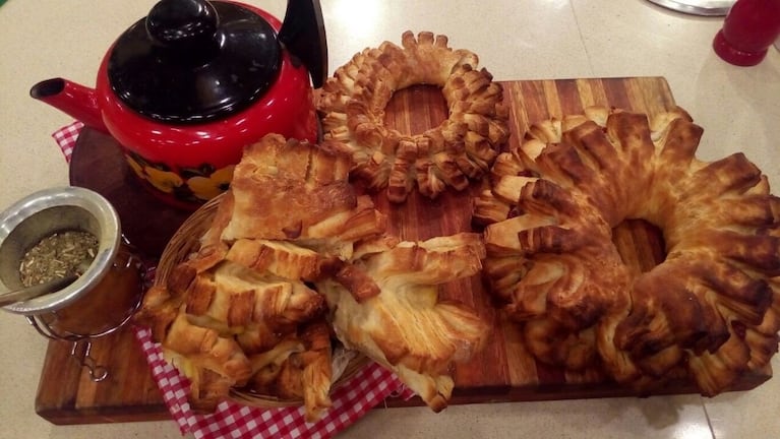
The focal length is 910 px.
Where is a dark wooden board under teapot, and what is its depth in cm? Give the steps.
Location: (124, 192)
Edge pixels: (78, 136), (167, 242)
Size in the image = sqrt((167 - 78)^2 + (242 - 136)^2) = 138 px
Real size ≈ 10.8 cm
Depth = focal length * real size / size in the image = 910 * 10.8 / 138 = 71.2 cm
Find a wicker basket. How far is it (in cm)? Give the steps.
Location: (189, 247)
Edge pixels: (177, 231), (301, 403)
Size in the image = sqrt((301 - 177)^2 + (403 - 231)^2) = 212 px
Real size ≈ 15.1 cm
Depth = focal length * real size / size in the image = 910 * 15.1 / 212 = 64.8 cm
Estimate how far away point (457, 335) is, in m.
0.577
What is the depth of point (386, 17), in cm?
95.6
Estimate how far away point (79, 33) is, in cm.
93.6
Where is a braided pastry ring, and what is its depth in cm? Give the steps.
Location: (430, 146)
Edge pixels: (320, 98), (507, 134)
Size in the image = sqrt((507 - 320)^2 + (134 - 98)^2) = 190 px
Real size ≈ 15.6 cm
Depth = focal length * real size / size in the image = 910 * 15.6 / 190 = 74.7 cm
